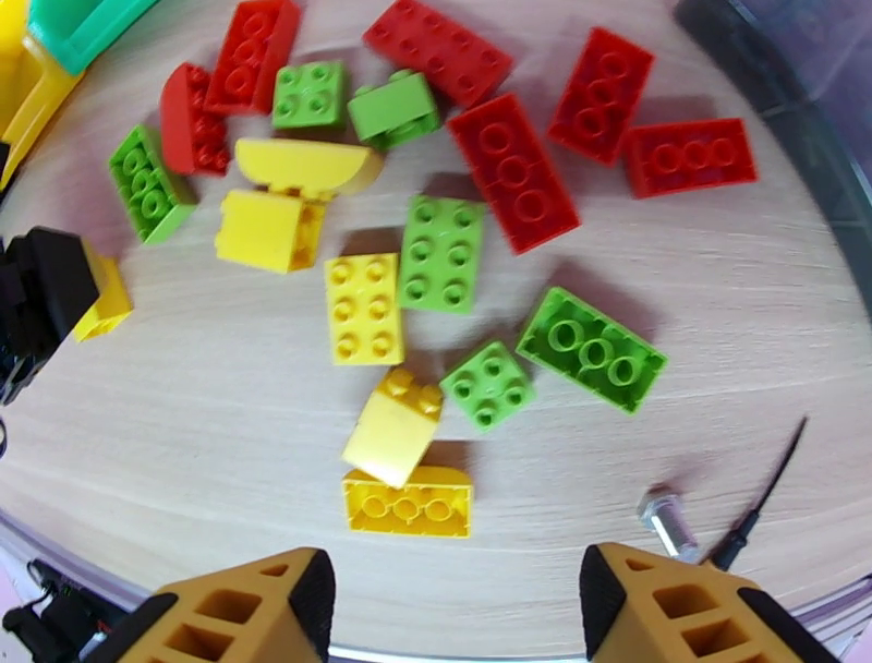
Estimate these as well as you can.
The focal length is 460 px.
Question: Let me know the depth of the legos. Round it.
Answer: approximately 0.19 metres

Question: How wide is one of the legos where the fingers would close on it? Round it.
Answer: approximately 0.03 metres

Question: From the image, estimate how long one of the legos really is. Round it.
Answer: approximately 0.05 metres

